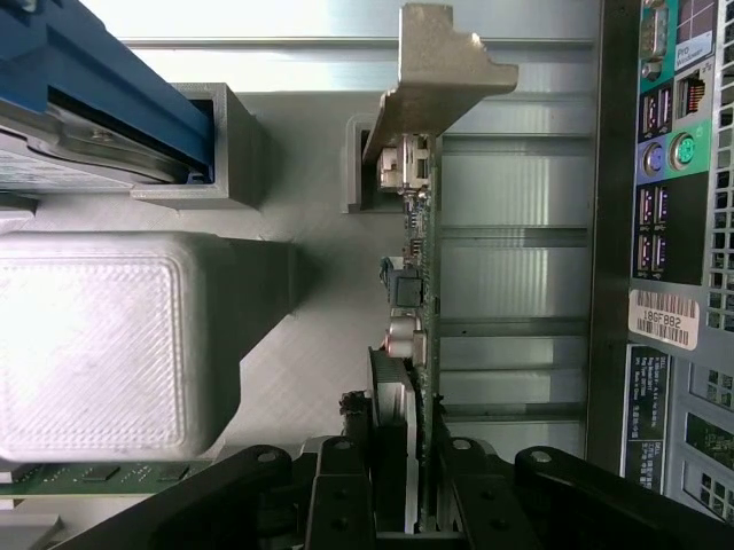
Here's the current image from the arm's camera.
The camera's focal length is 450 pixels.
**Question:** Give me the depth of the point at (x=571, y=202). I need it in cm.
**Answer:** Depth: 19.5cm.

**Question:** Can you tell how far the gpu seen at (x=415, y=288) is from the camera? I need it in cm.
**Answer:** 12.8cm from the camera.

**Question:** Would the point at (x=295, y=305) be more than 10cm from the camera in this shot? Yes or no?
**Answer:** Yes

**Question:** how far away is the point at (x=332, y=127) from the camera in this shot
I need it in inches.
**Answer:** That's 7.4in.

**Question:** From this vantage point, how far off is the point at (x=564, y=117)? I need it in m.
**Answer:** Looks like 0.191m.

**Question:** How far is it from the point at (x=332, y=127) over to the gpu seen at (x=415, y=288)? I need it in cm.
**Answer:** About 9.4cm.

